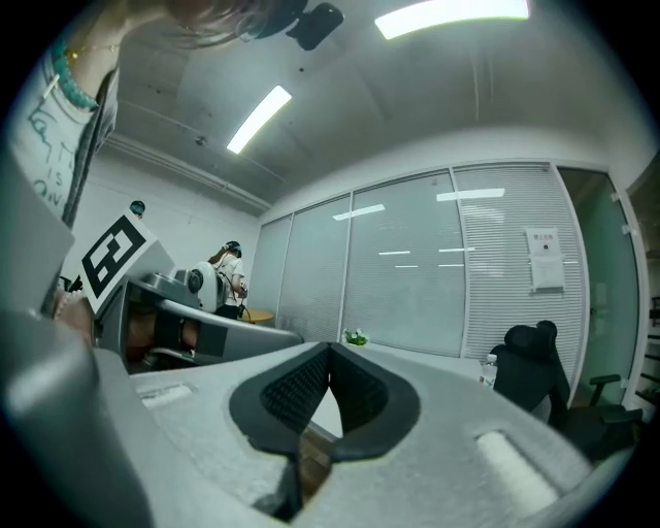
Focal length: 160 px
Estimate depth: the spot at pixel x=350, y=145. Around 2.16 metres.
Who's closer to the camera, the spot at pixel x=293, y=196 or the spot at pixel x=441, y=234? The spot at pixel x=441, y=234.
Which sits closer to the camera, the spot at pixel x=206, y=199 or the spot at pixel x=429, y=192, in this frame? The spot at pixel x=429, y=192.
the depth at the spot at pixel x=468, y=251? Around 1.01 metres.
From the camera, how far is the spot at pixel x=467, y=231? Around 1.04 metres.
